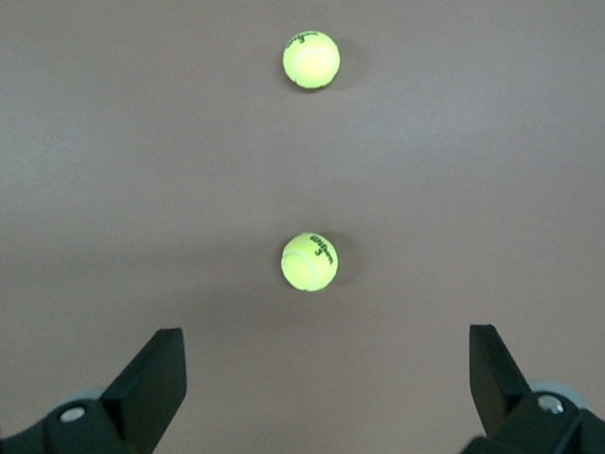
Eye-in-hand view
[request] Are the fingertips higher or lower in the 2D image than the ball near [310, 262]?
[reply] Lower
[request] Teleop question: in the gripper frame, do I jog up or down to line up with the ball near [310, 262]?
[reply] Down
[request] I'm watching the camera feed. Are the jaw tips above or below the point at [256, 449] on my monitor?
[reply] Above
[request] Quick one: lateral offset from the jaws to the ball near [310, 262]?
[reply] Left: 4.2 cm
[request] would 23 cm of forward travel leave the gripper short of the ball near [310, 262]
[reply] Yes
